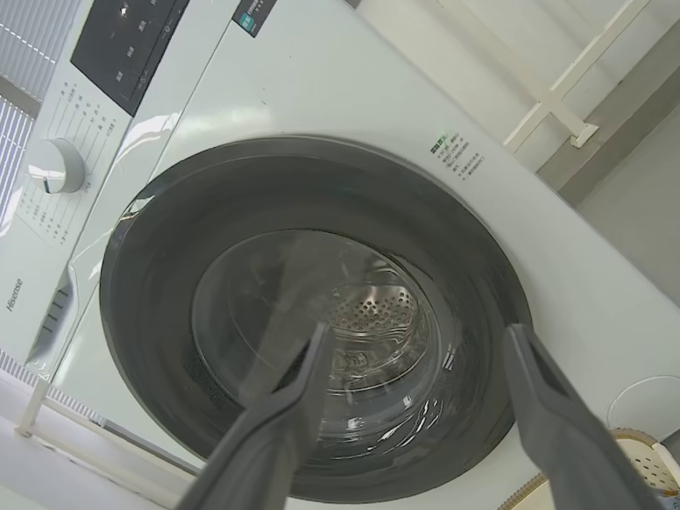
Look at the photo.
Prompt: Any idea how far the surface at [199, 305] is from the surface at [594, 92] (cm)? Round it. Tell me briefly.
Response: Measured point to point, the surface at [199, 305] and the surface at [594, 92] are 123 cm apart.

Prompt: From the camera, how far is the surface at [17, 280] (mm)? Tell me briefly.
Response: In this image, the depth of the surface at [17, 280] is roughly 548 mm.

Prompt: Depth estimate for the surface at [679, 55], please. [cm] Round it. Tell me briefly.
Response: Measured from the camera, the surface at [679, 55] is 94 cm away.

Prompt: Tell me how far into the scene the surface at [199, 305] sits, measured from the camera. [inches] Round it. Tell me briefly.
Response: From the lens, the surface at [199, 305] is about 21 in away.

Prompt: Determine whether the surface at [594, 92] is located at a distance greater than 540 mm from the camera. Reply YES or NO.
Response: YES

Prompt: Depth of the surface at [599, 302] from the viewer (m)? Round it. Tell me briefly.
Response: In this image, the depth of the surface at [599, 302] is roughly 0.44 m.

